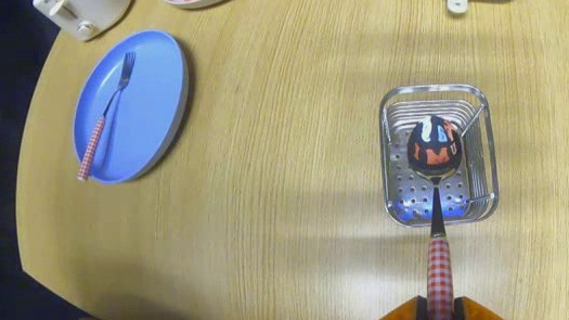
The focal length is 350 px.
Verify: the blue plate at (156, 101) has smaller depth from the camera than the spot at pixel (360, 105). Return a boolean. false
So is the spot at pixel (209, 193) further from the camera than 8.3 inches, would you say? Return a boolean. true
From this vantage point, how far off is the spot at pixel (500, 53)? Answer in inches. 12 inches
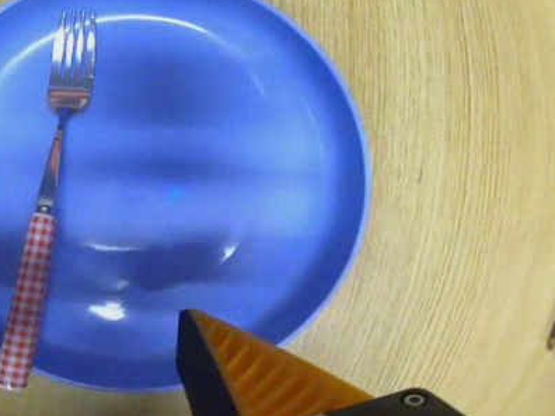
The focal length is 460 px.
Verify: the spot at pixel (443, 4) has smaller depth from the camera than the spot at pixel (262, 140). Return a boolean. false
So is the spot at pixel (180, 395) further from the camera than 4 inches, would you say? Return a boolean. true
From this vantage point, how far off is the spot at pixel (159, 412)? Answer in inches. 9 inches
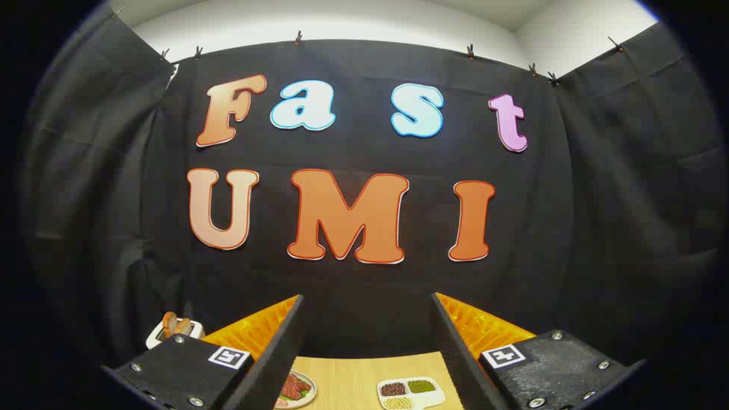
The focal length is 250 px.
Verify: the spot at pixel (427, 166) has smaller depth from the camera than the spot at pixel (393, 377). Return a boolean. false
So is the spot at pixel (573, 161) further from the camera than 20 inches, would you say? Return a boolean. true
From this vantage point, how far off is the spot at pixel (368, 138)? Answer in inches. 29 inches
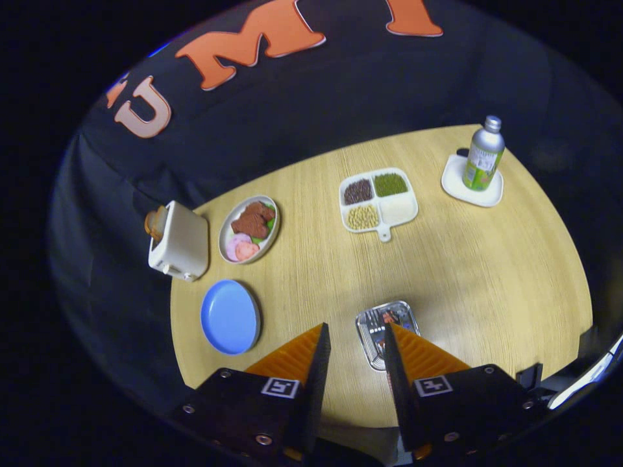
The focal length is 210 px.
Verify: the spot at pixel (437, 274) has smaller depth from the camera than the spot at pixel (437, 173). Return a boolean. true
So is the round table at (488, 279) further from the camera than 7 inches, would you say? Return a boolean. true
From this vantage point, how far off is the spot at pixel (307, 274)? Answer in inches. 17 inches
